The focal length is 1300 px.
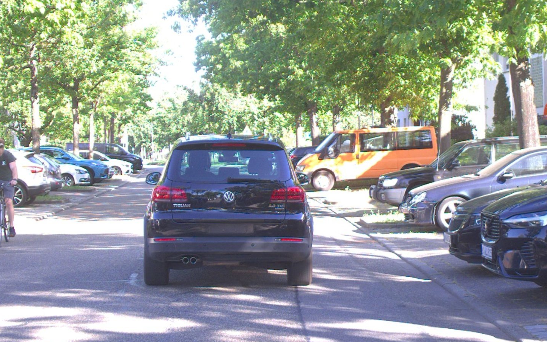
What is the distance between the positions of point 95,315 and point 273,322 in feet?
5.50

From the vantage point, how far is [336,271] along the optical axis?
631 inches

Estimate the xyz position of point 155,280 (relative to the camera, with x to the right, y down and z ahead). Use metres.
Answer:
(-1.23, 1.13, 13.60)

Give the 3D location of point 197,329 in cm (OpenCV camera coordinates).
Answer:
(-64, 133, 1095)

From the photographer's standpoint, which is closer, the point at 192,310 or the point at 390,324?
the point at 390,324

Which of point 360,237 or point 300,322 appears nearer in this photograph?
point 300,322

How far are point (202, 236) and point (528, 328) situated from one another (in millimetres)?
3580

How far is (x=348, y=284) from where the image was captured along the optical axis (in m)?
14.5

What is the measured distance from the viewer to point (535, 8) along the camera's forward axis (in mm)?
23453

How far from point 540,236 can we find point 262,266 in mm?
3044

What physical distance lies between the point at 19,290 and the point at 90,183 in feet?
112

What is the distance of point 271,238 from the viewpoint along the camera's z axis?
13101 mm

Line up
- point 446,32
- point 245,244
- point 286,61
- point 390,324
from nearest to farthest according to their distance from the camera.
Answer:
1. point 390,324
2. point 245,244
3. point 446,32
4. point 286,61

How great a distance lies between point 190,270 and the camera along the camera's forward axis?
1376 centimetres

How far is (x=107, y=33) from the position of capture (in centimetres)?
4873

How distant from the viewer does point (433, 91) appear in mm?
44829

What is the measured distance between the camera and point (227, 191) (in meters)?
13.2

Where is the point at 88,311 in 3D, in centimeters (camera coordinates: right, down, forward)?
(-174, 131, 1228)

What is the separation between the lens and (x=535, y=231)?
1188 cm

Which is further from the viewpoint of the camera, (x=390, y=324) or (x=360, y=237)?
(x=360, y=237)

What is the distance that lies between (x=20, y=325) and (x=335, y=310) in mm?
2914

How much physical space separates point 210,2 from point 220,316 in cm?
3394

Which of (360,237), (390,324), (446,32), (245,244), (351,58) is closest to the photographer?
(390,324)
